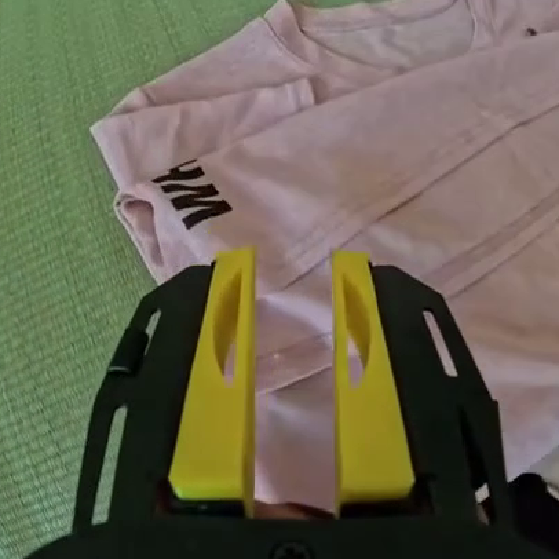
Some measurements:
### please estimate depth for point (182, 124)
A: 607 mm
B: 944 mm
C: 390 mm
C

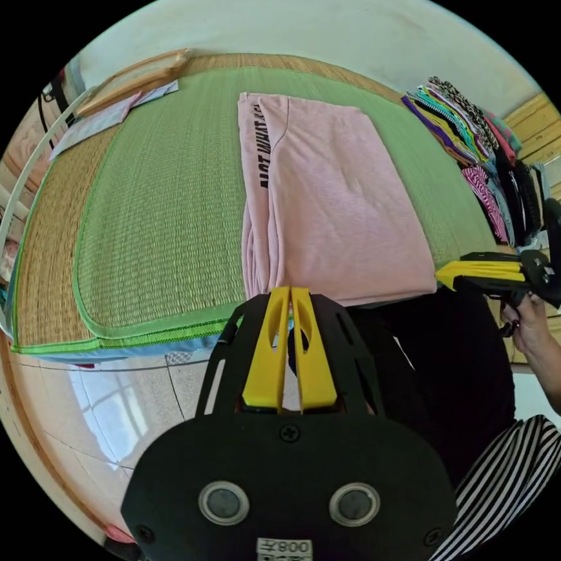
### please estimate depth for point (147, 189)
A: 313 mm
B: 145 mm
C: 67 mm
A

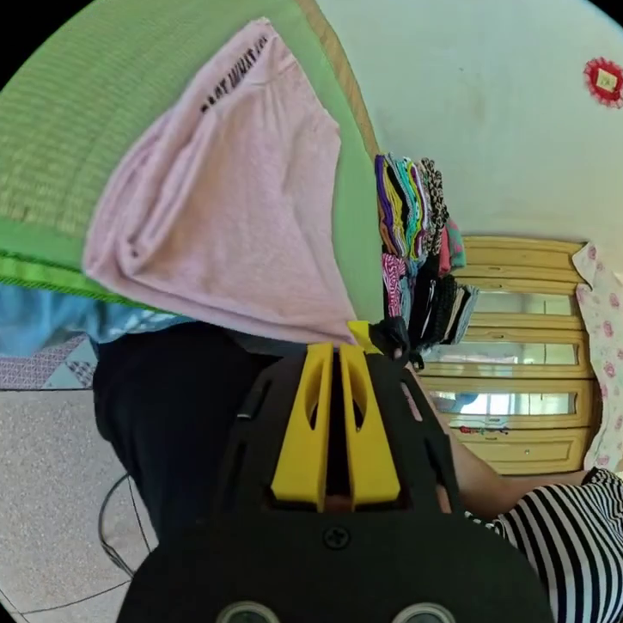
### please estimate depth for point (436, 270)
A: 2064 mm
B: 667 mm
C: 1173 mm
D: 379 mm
A

